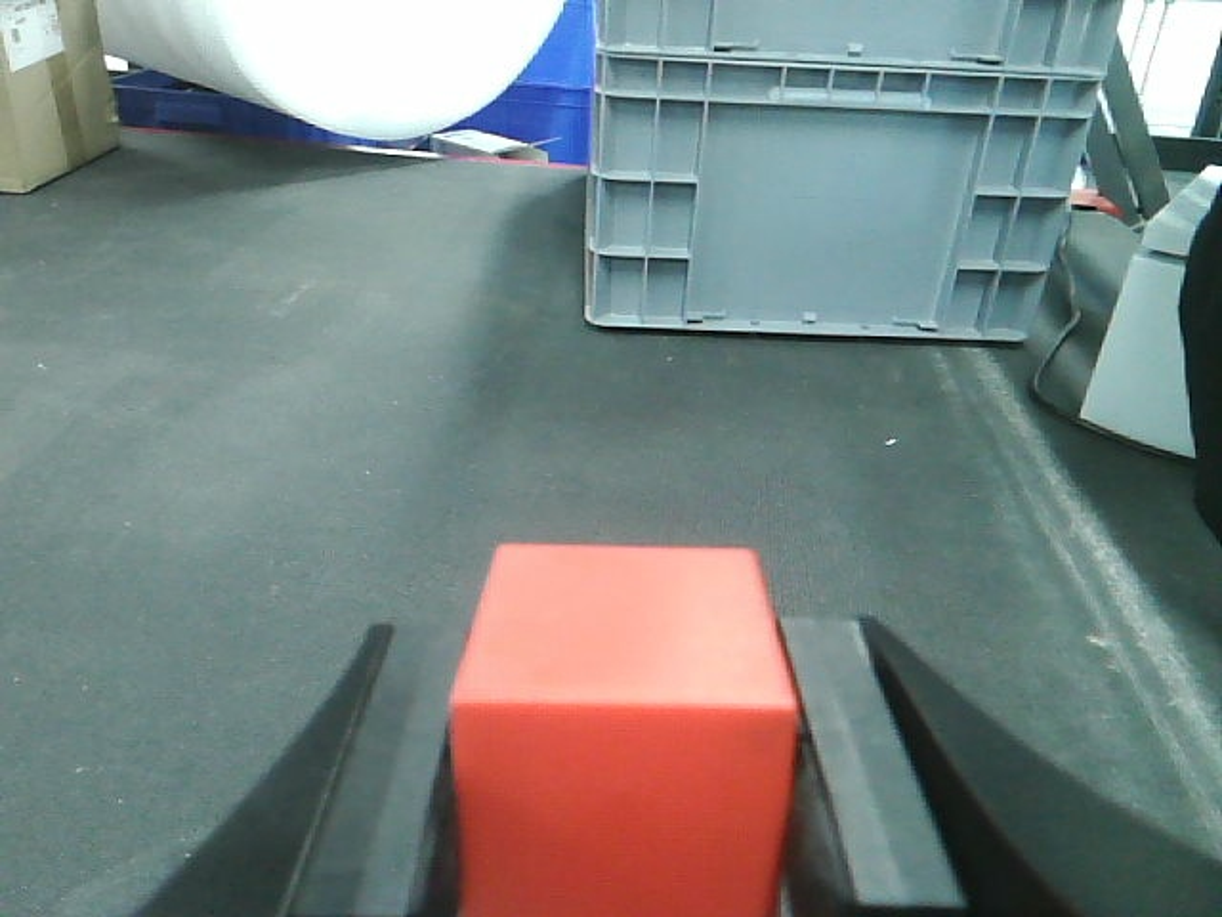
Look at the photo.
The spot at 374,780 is 25.5 cm above the table.
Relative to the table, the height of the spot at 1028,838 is 26.5 cm.
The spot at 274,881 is 25.9 cm above the table.
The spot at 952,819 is 25.9 cm above the table.
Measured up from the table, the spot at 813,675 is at 25.5 cm.
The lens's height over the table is 32.3 cm.
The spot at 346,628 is 0.0 cm above the table.
